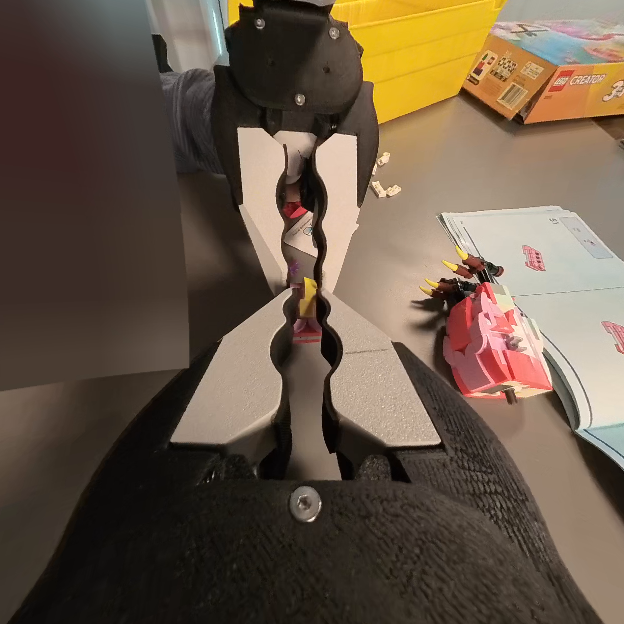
Looking through the camera, the spot at pixel (484, 80) is about 39.5cm away.
Judging by eye, the spot at pixel (532, 55) is 34.5cm from the camera.
The spot at pixel (440, 152) appears at a camera distance of 33.3cm.
Relative to the spot at pixel (291, 510), the spot at pixel (77, 415) is further back by 10.5cm.
Between the spot at pixel (544, 442) and the spot at pixel (293, 558), the one that lies farther from the camera is the spot at pixel (544, 442).
The actual distance between the spot at pixel (291, 510) and the spot at pixel (440, 152) is close to 39.8cm.
